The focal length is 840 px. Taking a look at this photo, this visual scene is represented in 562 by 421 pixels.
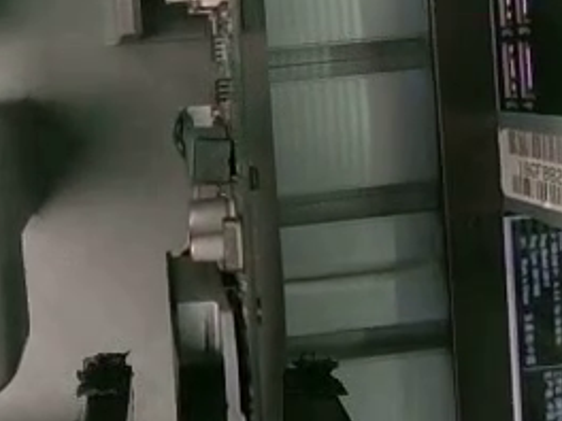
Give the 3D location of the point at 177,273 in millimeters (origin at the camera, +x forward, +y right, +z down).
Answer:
(160, -20, 12)

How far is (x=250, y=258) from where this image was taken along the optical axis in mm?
150

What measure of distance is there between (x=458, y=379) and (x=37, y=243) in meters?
0.12

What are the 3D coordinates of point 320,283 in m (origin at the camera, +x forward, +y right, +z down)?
(0.238, 0.010, 0.020)

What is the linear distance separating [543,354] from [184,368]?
0.12 meters

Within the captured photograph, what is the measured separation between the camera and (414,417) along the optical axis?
24.7 cm

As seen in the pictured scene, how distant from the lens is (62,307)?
0.22 meters

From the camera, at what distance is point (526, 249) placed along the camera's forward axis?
23.0cm

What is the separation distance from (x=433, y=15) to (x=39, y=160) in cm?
10.7

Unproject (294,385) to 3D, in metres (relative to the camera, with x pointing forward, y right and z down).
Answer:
(0.139, 0.002, 0.028)

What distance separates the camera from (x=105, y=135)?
21.6 cm

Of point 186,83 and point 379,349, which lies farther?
point 379,349

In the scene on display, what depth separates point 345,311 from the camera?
0.24m

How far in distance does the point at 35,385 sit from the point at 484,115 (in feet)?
0.45

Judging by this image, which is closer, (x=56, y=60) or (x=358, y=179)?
(x=56, y=60)

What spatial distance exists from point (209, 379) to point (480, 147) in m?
0.11

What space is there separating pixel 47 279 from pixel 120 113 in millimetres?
48

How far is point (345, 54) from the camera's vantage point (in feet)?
0.75

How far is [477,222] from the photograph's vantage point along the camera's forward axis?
227mm

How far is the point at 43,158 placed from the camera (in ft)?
0.70

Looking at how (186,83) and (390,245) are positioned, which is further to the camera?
(390,245)
